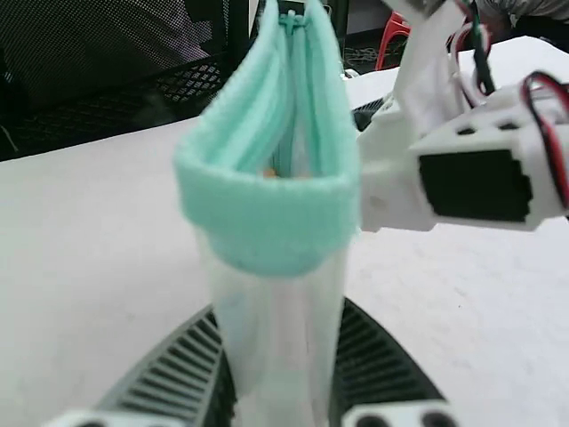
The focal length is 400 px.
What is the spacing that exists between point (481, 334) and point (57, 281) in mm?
313

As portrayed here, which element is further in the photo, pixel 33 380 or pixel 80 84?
pixel 80 84

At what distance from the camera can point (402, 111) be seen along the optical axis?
14.9cm

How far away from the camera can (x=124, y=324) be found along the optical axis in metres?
0.283

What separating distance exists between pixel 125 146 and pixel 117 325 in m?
0.235

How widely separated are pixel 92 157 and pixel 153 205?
11.6cm

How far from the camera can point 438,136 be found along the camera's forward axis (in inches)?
5.45

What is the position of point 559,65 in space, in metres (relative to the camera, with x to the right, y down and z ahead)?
(0.395, -0.215, 0.577)

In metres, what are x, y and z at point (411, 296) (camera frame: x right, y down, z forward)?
(0.092, 0.060, 0.295)

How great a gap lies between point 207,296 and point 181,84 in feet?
1.638

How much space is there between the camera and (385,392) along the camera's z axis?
3.17 inches

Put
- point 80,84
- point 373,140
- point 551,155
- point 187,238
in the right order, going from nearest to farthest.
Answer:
point 551,155
point 373,140
point 187,238
point 80,84

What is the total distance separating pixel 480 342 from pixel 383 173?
17.5 centimetres

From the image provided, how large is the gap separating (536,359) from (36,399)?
0.314m

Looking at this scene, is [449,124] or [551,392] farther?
[551,392]

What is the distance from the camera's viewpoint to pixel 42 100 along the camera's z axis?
2.099 ft

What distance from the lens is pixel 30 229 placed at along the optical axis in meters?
0.355

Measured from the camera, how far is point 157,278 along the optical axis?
312mm

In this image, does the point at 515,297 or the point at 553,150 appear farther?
the point at 515,297

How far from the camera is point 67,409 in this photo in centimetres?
24.1

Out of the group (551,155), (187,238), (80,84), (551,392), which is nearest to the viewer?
(551,155)

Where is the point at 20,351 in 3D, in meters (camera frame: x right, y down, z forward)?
(-0.178, 0.092, 0.269)

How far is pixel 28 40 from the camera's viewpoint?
57.6 centimetres
